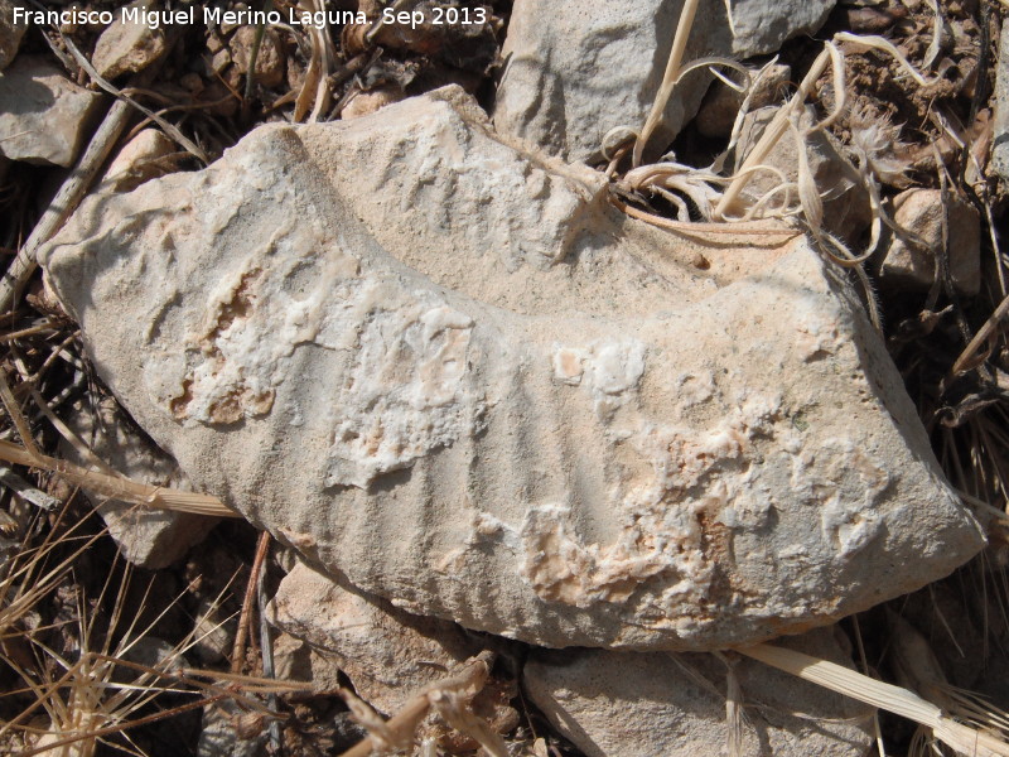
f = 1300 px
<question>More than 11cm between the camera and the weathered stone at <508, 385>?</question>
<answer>yes</answer>
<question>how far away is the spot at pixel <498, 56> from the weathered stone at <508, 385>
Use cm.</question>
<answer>7.7cm</answer>
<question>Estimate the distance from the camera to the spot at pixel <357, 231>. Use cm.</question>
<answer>19.0cm</answer>
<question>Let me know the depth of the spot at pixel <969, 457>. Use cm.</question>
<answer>23.0cm</answer>
